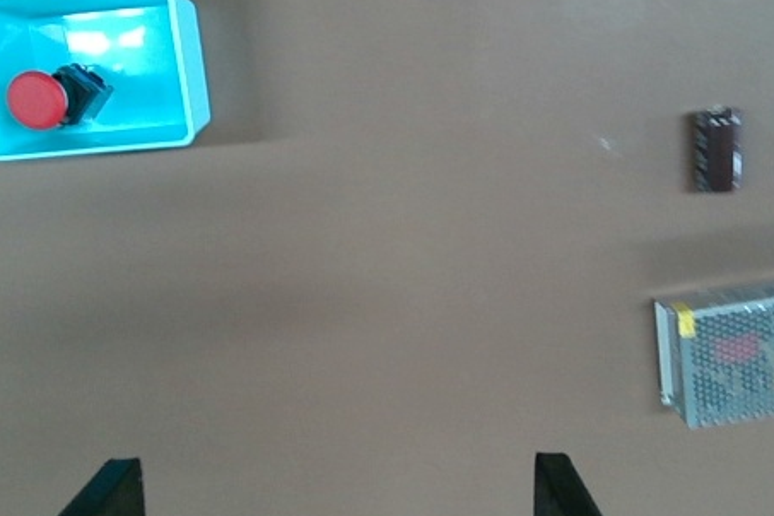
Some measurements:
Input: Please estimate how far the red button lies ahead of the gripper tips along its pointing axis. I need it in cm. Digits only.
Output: 27.6
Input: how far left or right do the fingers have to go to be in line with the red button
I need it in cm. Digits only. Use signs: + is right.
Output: -21.8
